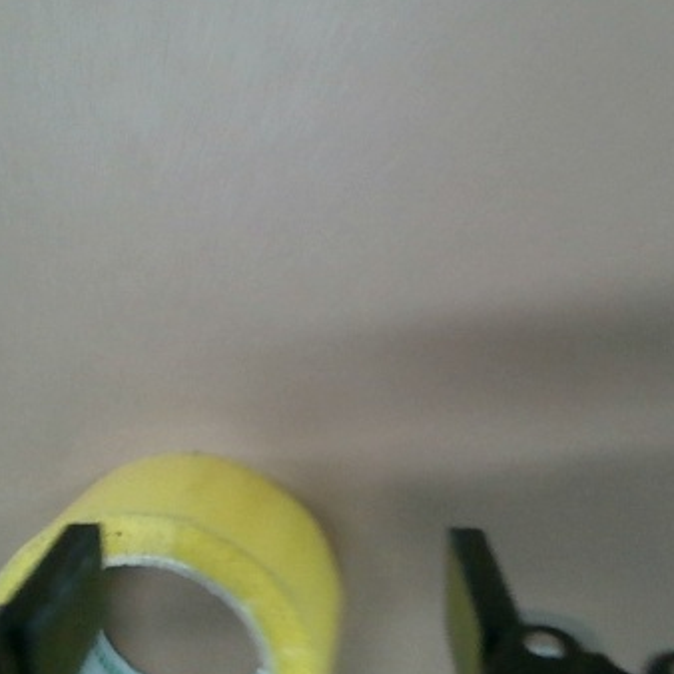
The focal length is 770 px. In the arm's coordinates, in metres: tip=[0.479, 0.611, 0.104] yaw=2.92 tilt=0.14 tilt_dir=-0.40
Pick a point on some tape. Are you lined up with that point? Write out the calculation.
Tape: at (192, 515)
Spot straight below the gripper: (334, 438)
Offset right in the picture ≈ -0.028 m
Offset up in the picture ≈ -0.001 m
Picture right, in the arm's axes = (cos(yaw), sin(yaw)) = (cos(2.92), sin(2.92)) = (-0.976, 0.220)
Picture up, in the arm's axes = (-sin(yaw), cos(yaw)) = (-0.220, -0.976)
Move = offset right × picture right + offset up × picture up = -0.028 × (-0.976, 0.220) + (-0.001) × (-0.220, -0.976) = (0.028, -0.005) m
New position = tip + move = (0.479, 0.611) + (0.028, -0.005) = (0.507, 0.606) m
Length of the move = √(0.028² + (-0.005)²) = 0.028 m
Lined up (within 0.02 m)? 0.028 ≥ 0.02, so no
